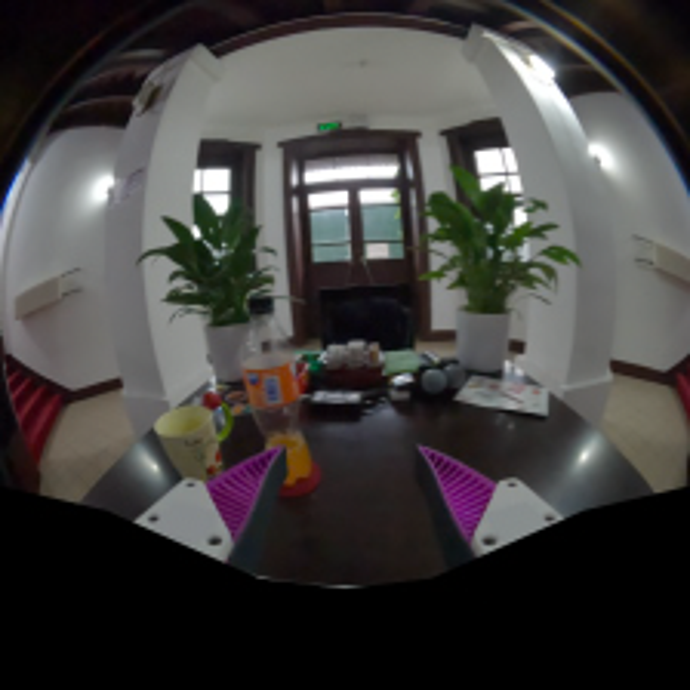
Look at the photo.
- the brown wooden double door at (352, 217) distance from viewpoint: 3437 mm
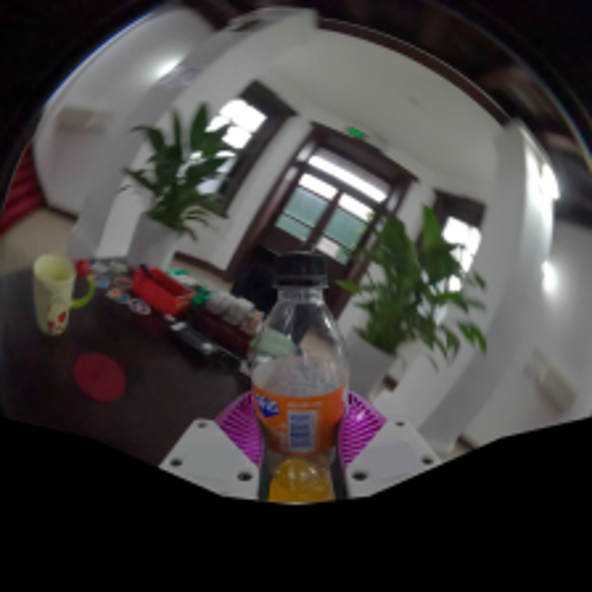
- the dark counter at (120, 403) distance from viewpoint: 200 mm
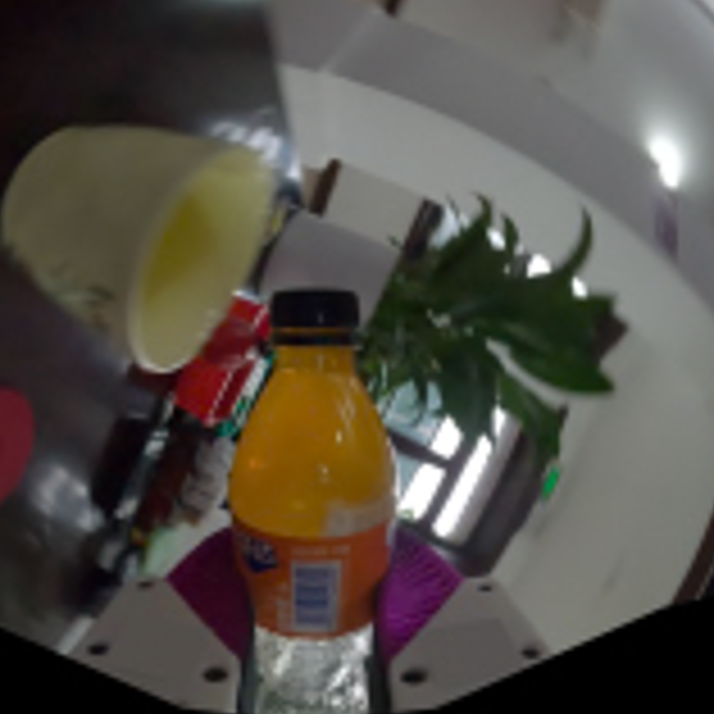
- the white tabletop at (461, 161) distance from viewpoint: 1108 mm
